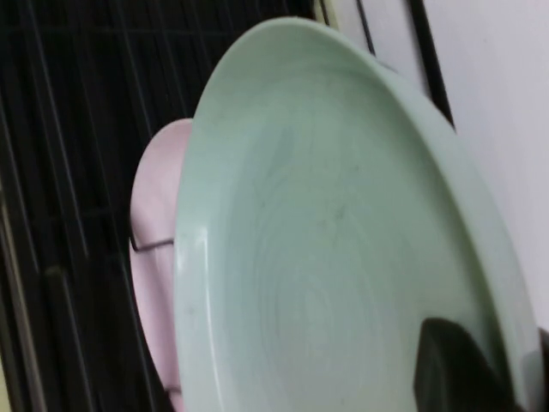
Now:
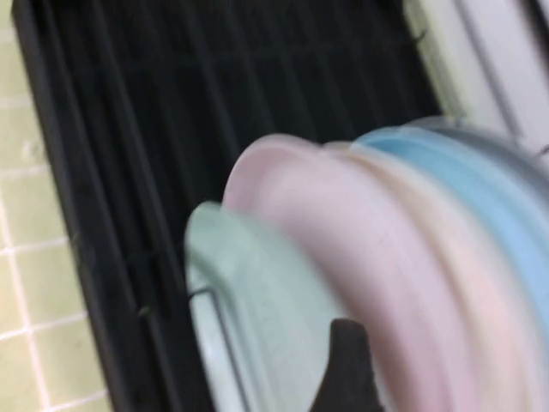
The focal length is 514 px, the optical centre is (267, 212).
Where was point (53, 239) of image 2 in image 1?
out of view
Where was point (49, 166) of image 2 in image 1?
out of view
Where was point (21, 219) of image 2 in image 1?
out of view
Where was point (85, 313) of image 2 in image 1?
out of view
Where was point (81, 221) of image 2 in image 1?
out of view
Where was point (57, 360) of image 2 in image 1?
out of view
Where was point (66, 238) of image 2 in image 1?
out of view
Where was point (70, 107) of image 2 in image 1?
out of view
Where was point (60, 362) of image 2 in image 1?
out of view
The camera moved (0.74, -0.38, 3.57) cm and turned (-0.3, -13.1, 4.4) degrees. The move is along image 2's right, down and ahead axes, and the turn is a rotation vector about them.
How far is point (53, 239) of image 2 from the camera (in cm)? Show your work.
In image 1: out of view, so can't triangulate
Depth ~ 32.1 cm
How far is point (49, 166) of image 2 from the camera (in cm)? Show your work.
In image 1: out of view, so can't triangulate
Depth ~ 31.8 cm
